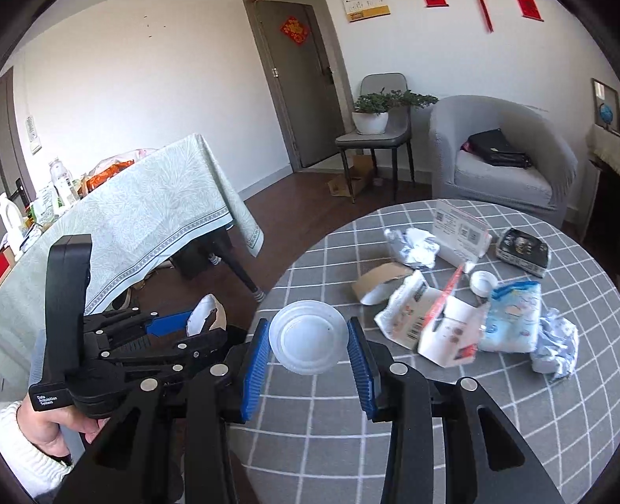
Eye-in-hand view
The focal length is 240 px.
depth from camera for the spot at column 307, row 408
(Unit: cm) Roughly 15.8 cm.
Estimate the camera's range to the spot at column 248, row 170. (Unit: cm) Around 211.4 cm.
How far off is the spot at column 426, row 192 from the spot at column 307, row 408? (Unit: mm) The distance is about 1619 mm.
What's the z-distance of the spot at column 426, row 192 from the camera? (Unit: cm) That's 147.2 cm.
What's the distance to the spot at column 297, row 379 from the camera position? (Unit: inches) The camera is 7.2 in from the spot at column 297, row 379.
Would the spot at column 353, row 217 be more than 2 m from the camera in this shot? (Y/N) N
